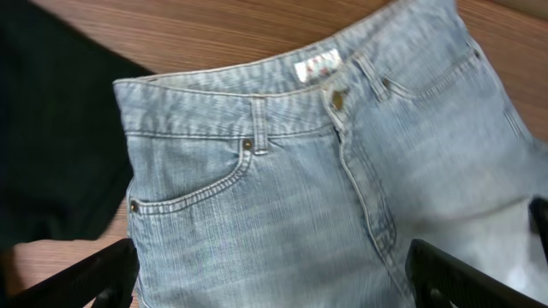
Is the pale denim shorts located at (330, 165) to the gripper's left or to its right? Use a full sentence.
Aligning the TCP with the pale denim shorts located at (330, 165) requires a shift to the right.
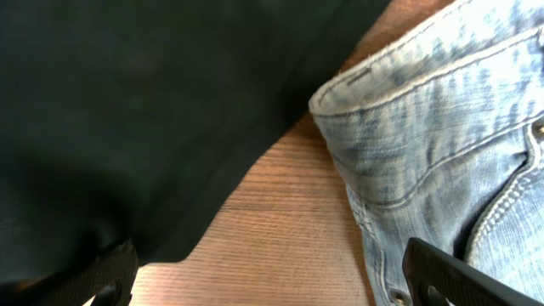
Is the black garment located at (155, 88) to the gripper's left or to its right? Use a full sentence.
Aligning the TCP with the black garment located at (155, 88) requires a shift to the left.
